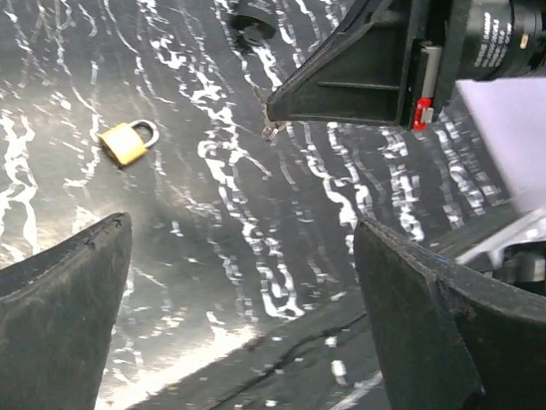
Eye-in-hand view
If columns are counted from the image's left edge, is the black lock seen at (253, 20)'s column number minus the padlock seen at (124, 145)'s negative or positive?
positive
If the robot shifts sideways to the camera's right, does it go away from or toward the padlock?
away from
